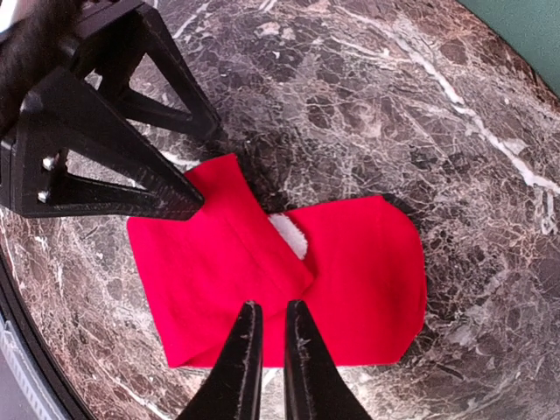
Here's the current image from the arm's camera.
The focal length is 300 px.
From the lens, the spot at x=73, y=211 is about 4.2 in away.
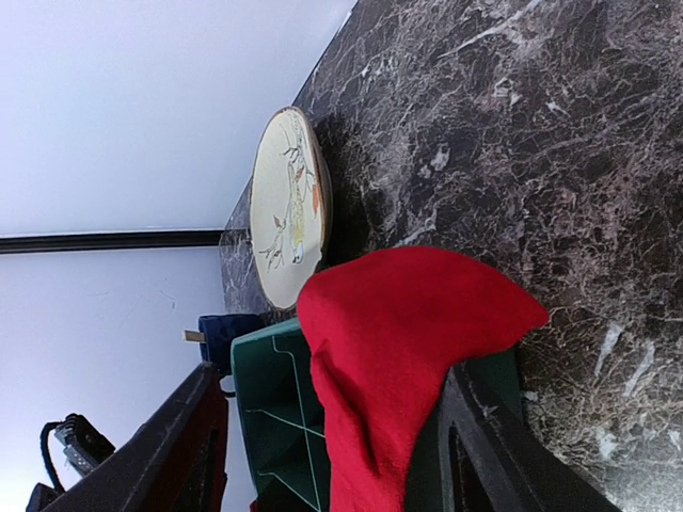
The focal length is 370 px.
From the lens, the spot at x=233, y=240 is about 25.8 in away.
